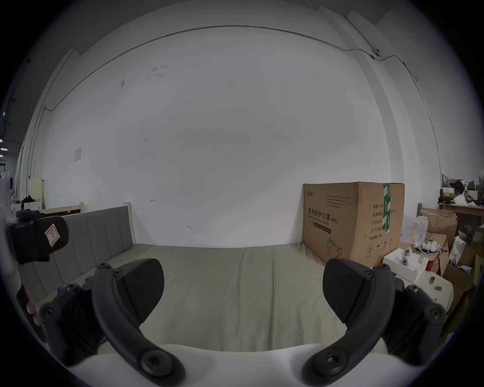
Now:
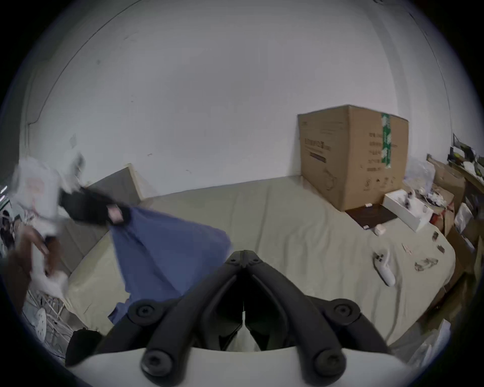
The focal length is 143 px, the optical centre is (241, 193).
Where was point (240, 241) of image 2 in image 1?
[253, 312]
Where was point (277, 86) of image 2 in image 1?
[287, 155]
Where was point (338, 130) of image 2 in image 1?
[347, 205]
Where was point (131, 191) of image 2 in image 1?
[126, 232]
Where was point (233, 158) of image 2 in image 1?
[238, 222]
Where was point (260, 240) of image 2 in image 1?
[273, 311]
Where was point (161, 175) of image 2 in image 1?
[160, 225]
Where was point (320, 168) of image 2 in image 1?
[324, 238]
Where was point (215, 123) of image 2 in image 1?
[225, 184]
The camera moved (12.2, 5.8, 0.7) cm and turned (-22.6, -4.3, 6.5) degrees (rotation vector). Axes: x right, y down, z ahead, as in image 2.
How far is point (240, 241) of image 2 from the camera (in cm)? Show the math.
Same point in image 1: (253, 312)
Lens distortion: too large to triangulate
Estimated depth: about 53.6 cm
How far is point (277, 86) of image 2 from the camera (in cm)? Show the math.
Same point in image 1: (287, 155)
Lens distortion: too large to triangulate
Estimated depth: about 85.3 cm
